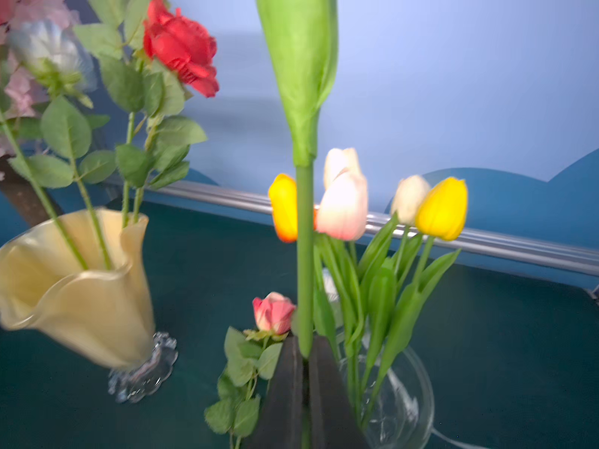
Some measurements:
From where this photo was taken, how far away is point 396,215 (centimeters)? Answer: 21.9 cm
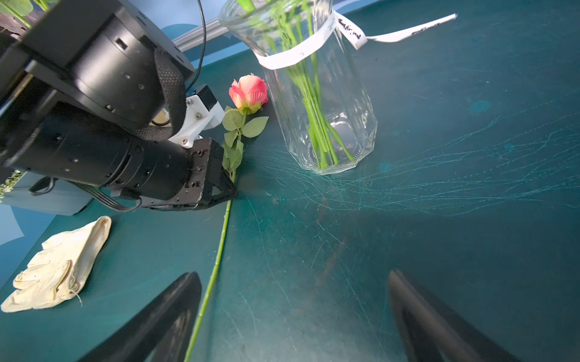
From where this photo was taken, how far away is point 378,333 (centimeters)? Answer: 16.7 cm
